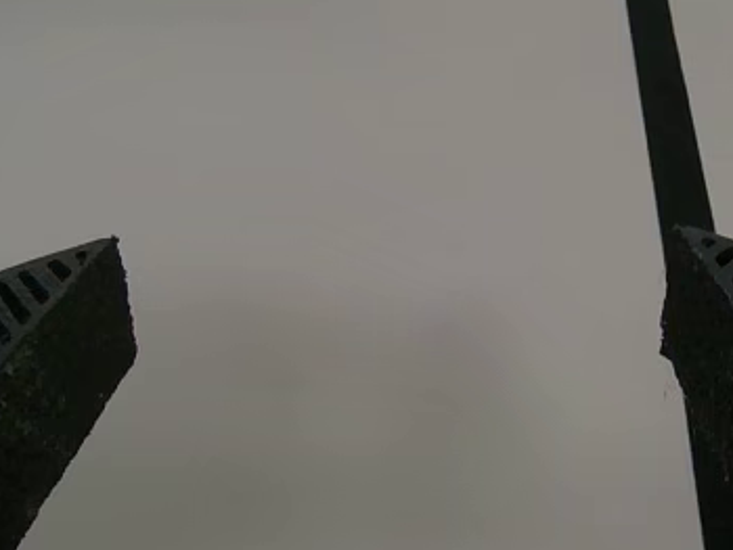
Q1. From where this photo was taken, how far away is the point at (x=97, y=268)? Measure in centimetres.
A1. 11.6 cm from the camera.

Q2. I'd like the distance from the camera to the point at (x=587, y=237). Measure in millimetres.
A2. 359 mm or so.

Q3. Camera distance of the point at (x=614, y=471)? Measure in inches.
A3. It's roughly 11.4 in from the lens.

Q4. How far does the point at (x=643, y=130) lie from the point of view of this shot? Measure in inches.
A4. 15.7 in from the camera.

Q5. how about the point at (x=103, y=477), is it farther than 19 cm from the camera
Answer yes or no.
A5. yes

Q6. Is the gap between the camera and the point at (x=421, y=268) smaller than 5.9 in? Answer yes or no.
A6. no

